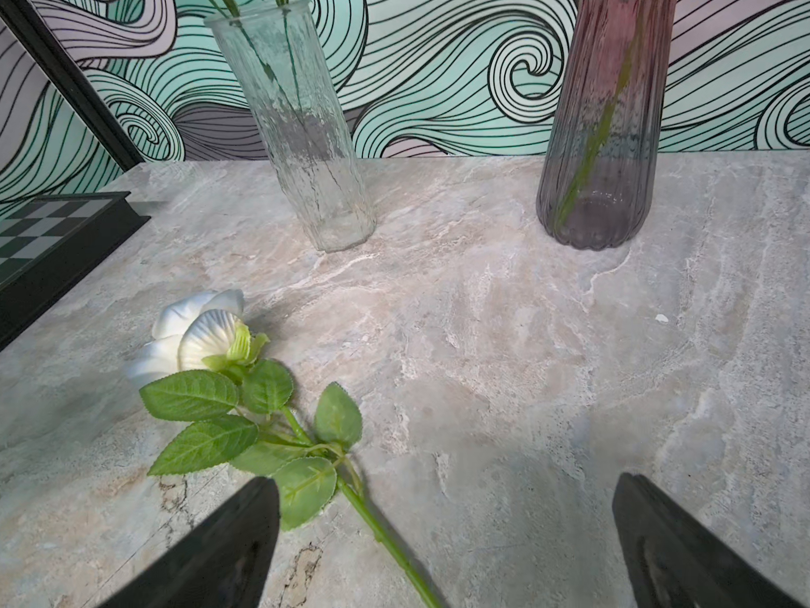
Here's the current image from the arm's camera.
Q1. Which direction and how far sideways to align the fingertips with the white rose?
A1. Left 17.9 cm.

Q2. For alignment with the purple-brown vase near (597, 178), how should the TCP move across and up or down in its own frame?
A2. Right 12.6 cm, up 3.9 cm.

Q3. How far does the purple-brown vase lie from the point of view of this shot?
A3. About 28.9 cm.

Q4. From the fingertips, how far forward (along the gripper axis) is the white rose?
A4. About 15.2 cm.

